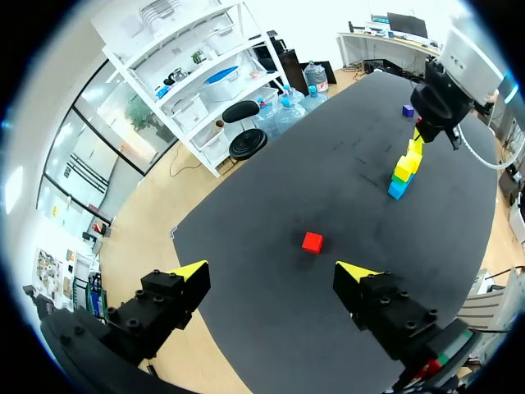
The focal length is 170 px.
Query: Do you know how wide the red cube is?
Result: To fit around the red cube, the fingers should spread 3.8 cm.
